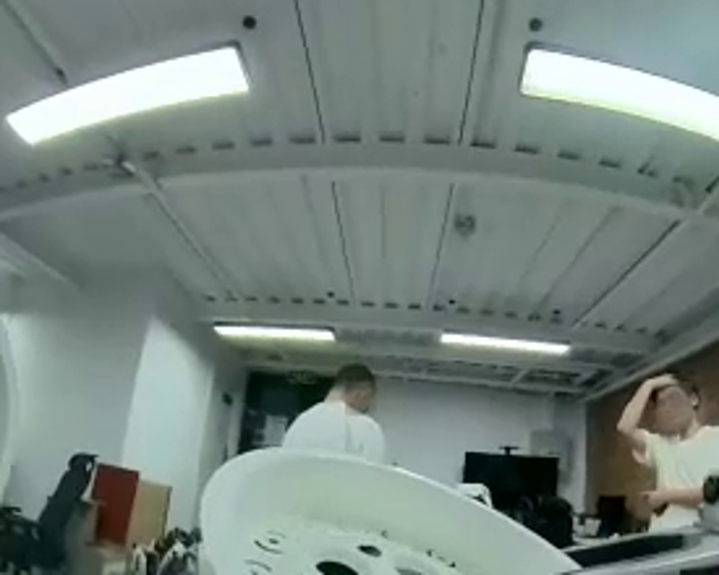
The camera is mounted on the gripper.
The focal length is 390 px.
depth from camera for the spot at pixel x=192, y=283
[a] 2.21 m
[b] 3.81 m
[b]
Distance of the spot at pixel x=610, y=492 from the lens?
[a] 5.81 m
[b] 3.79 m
[b]
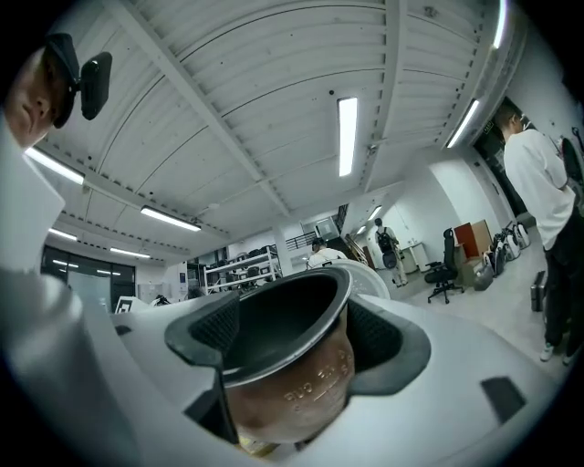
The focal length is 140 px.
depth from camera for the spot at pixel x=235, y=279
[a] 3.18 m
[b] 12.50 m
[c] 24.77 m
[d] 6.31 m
[a]
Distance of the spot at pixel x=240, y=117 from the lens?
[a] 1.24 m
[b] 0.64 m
[a]
